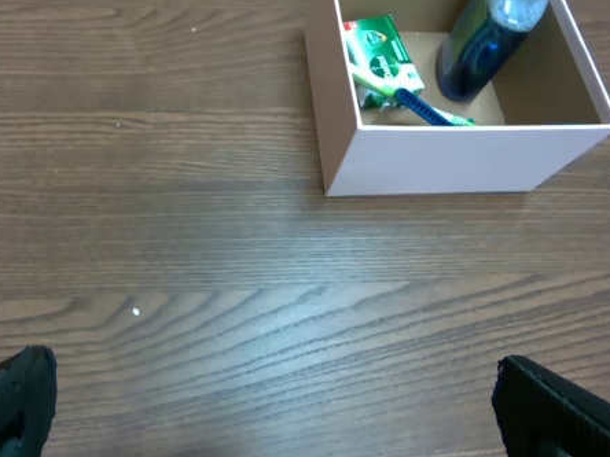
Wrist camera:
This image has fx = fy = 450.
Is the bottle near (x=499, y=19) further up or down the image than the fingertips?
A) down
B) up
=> B) up
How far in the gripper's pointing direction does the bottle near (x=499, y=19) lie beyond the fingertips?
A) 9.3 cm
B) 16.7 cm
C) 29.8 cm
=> C) 29.8 cm
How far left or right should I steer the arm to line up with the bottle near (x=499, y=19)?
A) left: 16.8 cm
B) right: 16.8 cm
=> B) right: 16.8 cm
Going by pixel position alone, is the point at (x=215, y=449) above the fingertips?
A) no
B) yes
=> A) no
